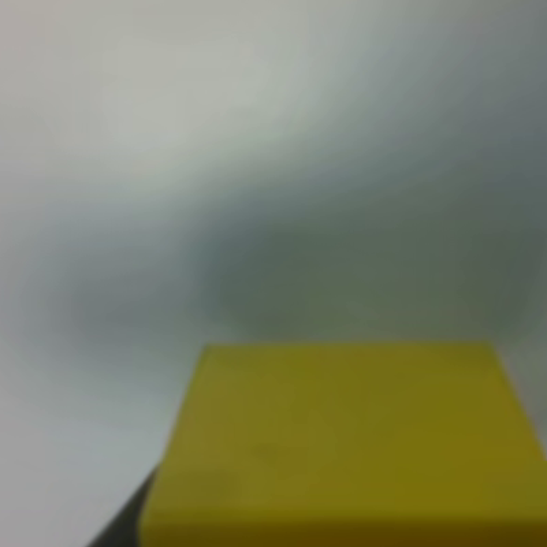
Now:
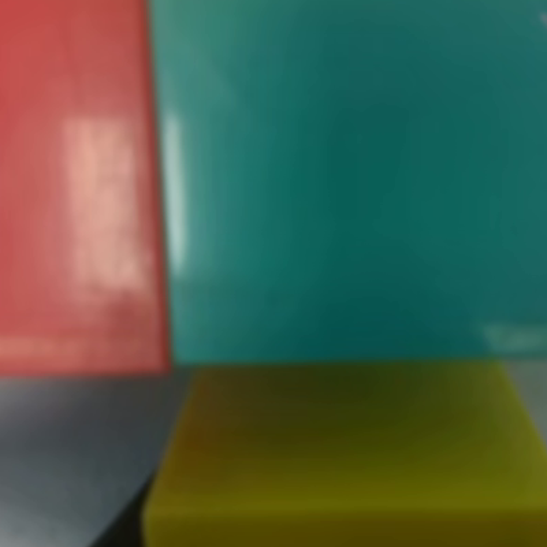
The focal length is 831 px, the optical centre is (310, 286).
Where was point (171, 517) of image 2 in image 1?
moved
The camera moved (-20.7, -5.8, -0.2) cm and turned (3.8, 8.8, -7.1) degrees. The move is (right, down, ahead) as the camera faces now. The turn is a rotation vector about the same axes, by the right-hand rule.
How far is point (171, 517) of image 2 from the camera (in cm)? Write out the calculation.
In image 1: it moved, so can't triangulate
Depth ≈ 8.1 cm
